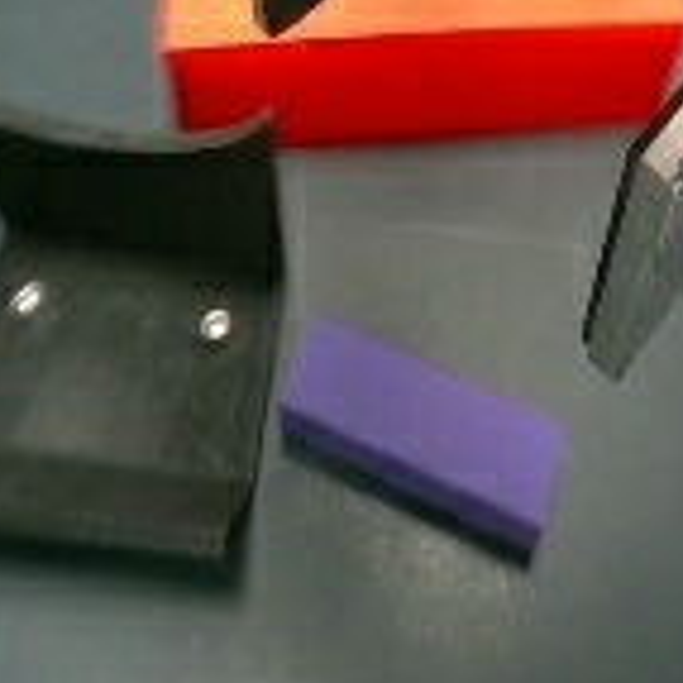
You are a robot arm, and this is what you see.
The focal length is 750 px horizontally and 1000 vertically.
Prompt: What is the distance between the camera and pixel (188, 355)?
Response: From the lens, pixel (188, 355) is about 297 millimeters away.

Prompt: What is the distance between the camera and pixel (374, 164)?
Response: From the lens, pixel (374, 164) is about 342 millimeters away.

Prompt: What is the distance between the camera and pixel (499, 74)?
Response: From the lens, pixel (499, 74) is about 321 millimeters away.

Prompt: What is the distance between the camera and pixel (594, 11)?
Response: From the lens, pixel (594, 11) is about 308 millimeters away.

